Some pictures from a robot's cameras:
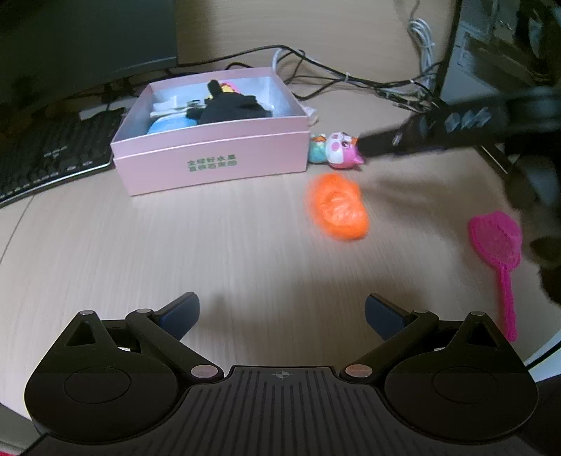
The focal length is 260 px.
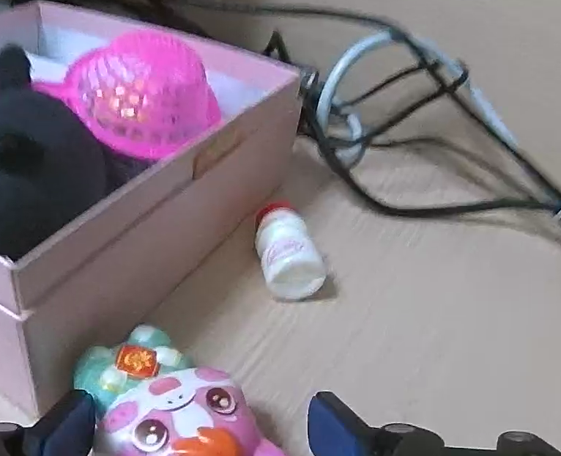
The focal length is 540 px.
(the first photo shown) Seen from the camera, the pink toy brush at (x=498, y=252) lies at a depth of 0.216 m.
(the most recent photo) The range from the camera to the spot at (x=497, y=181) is 0.350 m.
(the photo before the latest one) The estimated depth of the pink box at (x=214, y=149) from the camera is 0.233 m.
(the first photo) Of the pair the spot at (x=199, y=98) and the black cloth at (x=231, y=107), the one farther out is the spot at (x=199, y=98).
